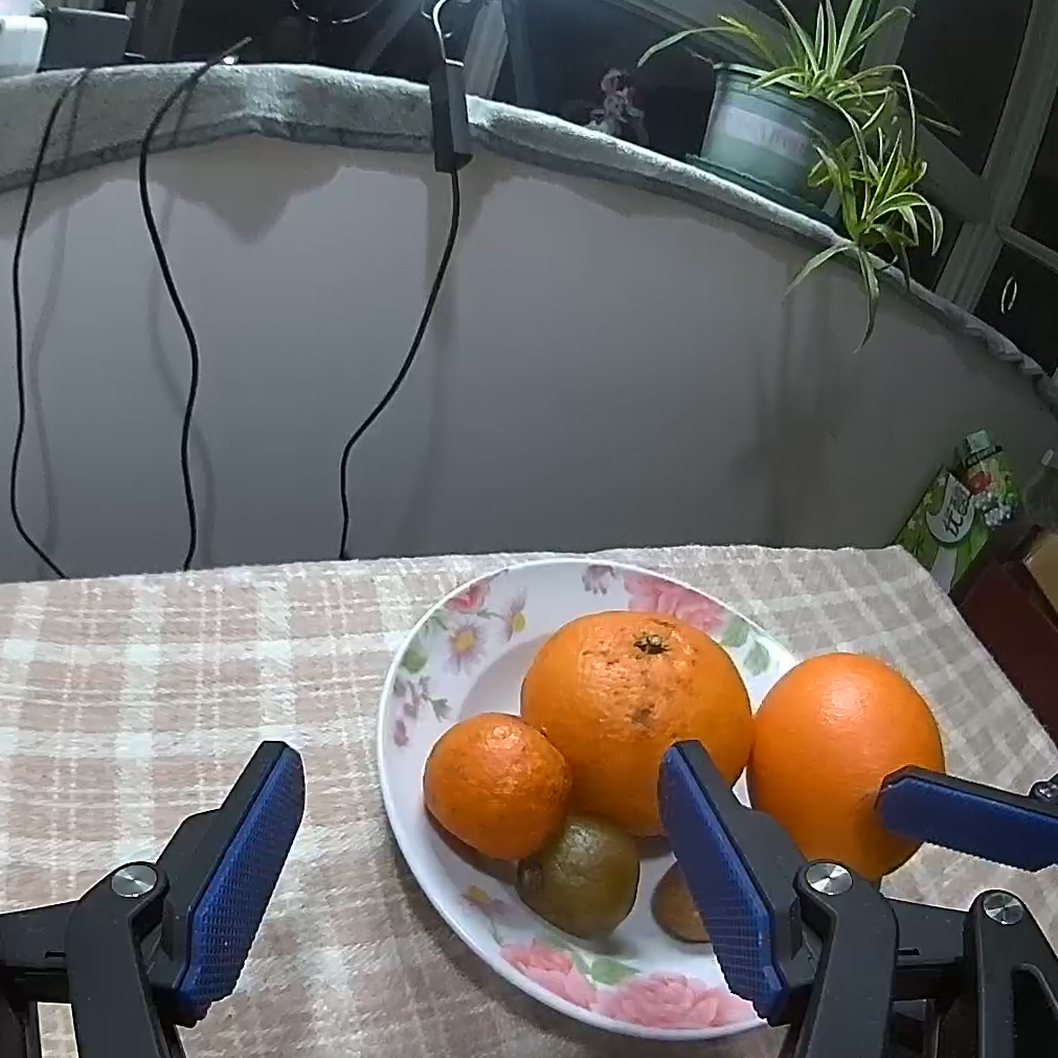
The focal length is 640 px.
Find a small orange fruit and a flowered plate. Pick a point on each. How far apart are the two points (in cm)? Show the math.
Small orange fruit: pixel (496, 783), depth ≈ 14.4 cm
Flowered plate: pixel (636, 981), depth ≈ 14.0 cm
Gap across the image ≈ 6.7 cm
Depth gap = 14.4 - 14.0 = 0.4 cm
Total distance = √(gap across the image² + depth gap²) = √(6.7² + 0.4²) = 6.7 cm
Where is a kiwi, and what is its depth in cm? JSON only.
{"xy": [578, 882], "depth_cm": 15.0}
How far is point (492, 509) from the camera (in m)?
0.509
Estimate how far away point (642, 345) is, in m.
0.442
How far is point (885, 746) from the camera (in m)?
0.149
